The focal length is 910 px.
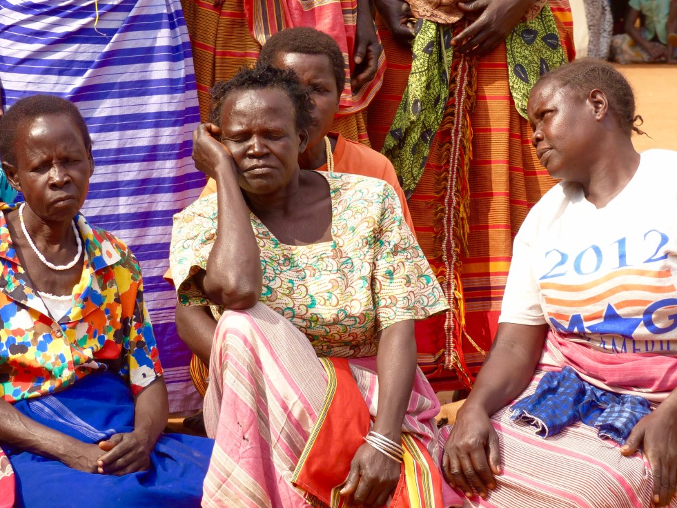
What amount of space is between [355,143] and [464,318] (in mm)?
1009

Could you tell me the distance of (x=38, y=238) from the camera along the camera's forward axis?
9.23 feet

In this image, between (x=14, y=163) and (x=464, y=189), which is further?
(x=464, y=189)

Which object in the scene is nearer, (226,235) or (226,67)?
(226,235)

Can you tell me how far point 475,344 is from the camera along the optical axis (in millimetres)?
4249

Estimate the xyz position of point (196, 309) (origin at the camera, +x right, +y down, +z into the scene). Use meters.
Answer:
(-0.46, 0.18, 2.95)

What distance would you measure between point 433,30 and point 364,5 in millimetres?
347

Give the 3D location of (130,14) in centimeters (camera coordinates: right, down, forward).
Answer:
(-87, -101, 381)

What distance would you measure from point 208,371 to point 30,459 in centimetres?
66

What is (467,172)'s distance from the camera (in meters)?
4.32

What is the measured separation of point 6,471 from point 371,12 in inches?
114

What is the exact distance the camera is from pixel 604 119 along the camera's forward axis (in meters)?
3.05

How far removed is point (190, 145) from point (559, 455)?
212cm

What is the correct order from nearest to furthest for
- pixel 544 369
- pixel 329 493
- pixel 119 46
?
pixel 329 493 → pixel 544 369 → pixel 119 46

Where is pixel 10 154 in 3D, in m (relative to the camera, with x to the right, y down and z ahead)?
(-1.02, -0.31, 2.81)

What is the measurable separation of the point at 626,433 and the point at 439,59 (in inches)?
85.9

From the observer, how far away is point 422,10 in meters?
4.22

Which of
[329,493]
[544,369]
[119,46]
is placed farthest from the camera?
[119,46]

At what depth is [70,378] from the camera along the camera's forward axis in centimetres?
271

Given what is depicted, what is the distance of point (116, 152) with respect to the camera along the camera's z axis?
385 centimetres

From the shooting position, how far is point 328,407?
2.53m

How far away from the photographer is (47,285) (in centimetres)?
277

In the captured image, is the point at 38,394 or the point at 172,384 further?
the point at 172,384
